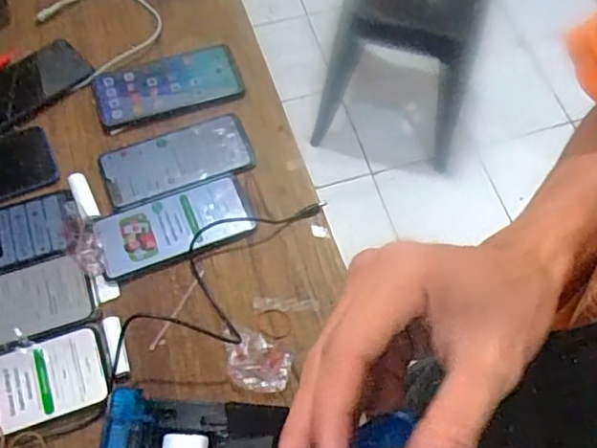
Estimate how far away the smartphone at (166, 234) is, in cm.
61.6
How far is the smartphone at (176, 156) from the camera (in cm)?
65.8
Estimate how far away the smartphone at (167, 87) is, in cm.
69.5
